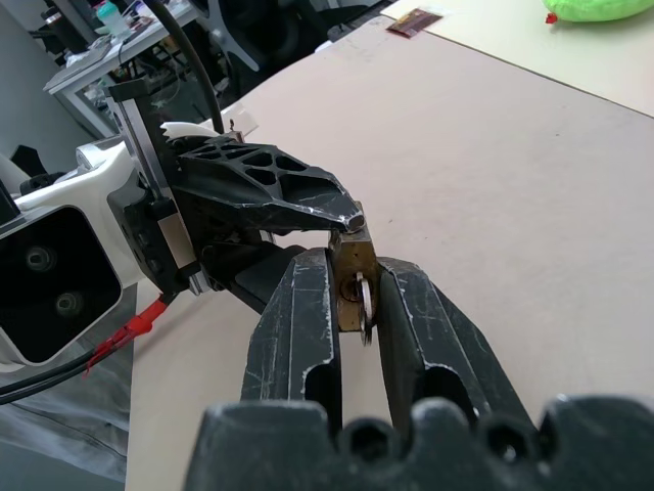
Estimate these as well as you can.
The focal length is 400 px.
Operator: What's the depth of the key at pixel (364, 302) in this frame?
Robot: About 0.091m from the camera.
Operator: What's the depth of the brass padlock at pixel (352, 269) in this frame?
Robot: About 0.094m from the camera.
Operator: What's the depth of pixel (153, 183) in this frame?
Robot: About 0.141m from the camera.
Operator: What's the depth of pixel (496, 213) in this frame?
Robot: About 0.250m from the camera.
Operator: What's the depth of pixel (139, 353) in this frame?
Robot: About 0.300m from the camera.
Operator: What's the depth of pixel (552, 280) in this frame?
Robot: About 0.206m from the camera.
